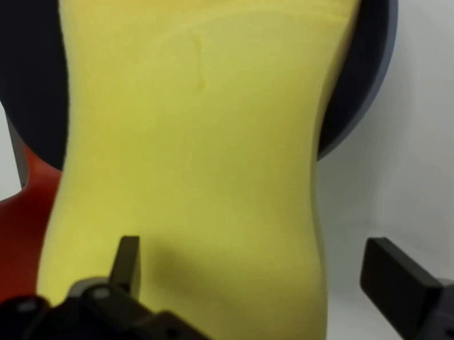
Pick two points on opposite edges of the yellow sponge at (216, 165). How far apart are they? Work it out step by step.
True span ≈ 10.3 cm
Edge pixels: (67, 153), (313, 173)
Span in pixels = √((313 - 67)² + (173 - 153)²) = 247 px
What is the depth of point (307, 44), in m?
0.148
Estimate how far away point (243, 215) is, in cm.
15.5
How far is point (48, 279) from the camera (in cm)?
18.4
